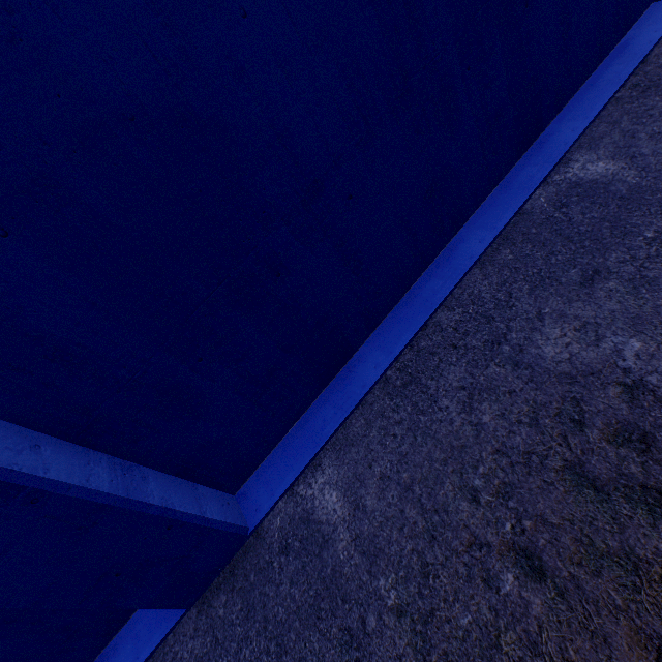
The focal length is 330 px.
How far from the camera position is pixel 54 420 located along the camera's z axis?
97.8 inches

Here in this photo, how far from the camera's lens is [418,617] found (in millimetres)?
2373

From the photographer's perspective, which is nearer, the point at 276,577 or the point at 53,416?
the point at 53,416

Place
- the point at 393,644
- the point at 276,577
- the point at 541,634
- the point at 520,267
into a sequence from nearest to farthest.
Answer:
the point at 541,634
the point at 393,644
the point at 276,577
the point at 520,267

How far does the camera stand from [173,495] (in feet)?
9.78

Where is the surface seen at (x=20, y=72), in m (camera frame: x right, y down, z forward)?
(-1.67, -1.39, 1.78)

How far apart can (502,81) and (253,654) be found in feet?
20.5

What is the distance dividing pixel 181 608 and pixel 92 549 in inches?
54.1

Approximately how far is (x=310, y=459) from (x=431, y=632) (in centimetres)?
170

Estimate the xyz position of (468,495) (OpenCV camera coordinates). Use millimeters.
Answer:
(1091, 1313, 2635)

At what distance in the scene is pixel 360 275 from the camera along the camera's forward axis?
3.65m

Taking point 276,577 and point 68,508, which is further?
point 276,577

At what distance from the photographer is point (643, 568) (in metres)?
1.96

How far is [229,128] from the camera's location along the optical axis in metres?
2.43

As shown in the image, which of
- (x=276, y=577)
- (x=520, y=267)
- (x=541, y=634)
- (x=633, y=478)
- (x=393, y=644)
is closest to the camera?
(x=541, y=634)

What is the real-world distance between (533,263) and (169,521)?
4.29 metres

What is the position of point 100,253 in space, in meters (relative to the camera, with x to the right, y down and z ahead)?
(-1.58, -0.53, 2.27)

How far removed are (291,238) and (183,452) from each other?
2296 millimetres

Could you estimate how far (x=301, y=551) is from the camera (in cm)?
308

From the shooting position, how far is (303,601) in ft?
9.29

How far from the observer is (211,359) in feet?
9.90

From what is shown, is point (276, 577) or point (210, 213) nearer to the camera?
point (210, 213)

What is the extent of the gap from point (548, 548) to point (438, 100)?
13.1 feet
